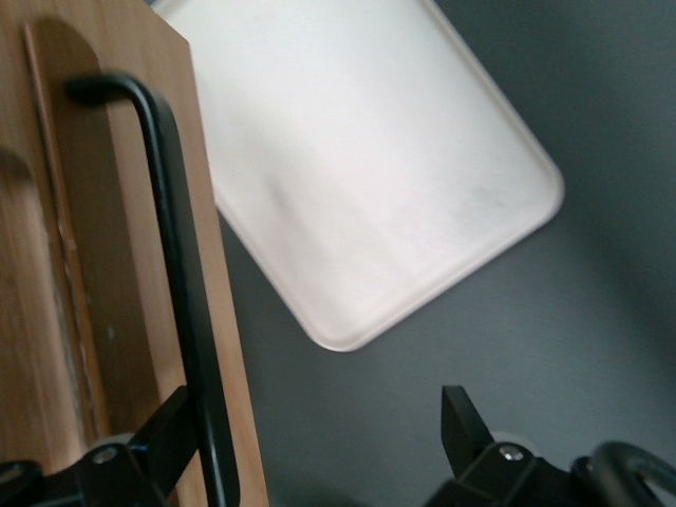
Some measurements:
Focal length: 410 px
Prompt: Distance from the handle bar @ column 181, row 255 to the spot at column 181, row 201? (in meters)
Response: 0.019

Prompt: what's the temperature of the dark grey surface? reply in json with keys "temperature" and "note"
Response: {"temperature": null, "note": "can't tell the temperature from a photo"}

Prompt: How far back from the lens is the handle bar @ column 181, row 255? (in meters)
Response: 0.133

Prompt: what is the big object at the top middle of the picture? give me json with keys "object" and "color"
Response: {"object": "flat tray-like piece with rounded corners", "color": "white"}

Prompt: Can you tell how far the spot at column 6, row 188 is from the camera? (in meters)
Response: 0.126

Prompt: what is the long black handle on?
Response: the long black handle is on a wooden panel that looks like a cabinet door.

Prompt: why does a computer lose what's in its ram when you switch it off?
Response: ram is volatile memory, so it needs constant power to hold its data.

